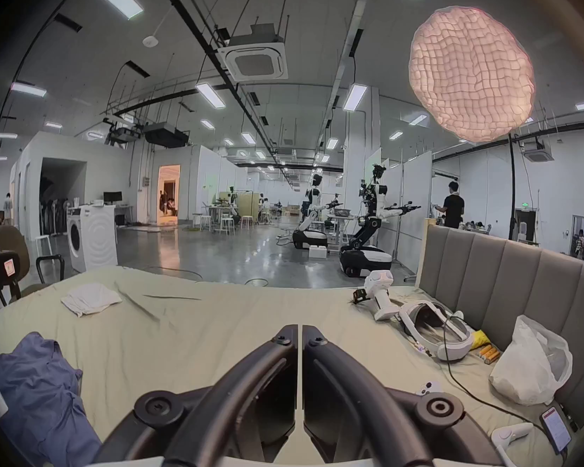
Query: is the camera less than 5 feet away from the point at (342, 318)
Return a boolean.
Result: true
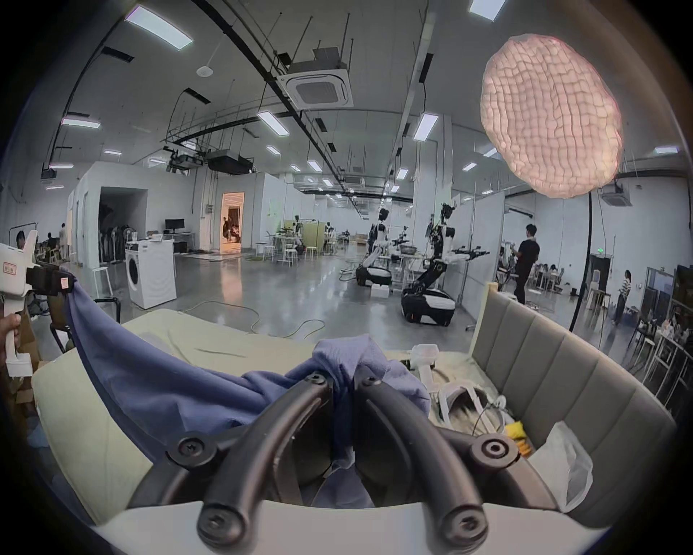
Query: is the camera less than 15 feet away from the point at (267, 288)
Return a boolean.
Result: true
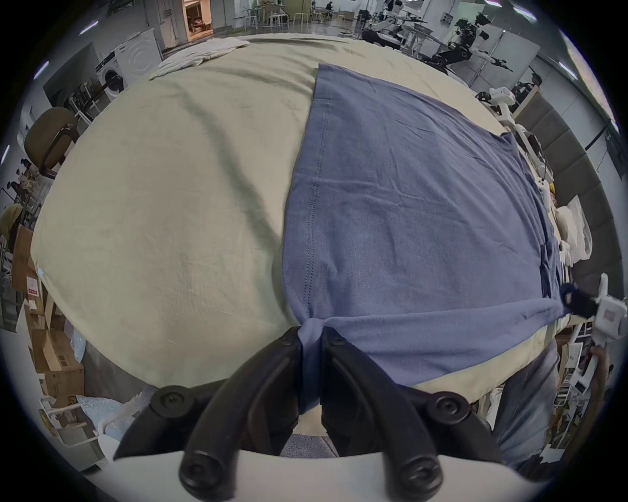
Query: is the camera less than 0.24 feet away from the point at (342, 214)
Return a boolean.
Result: false
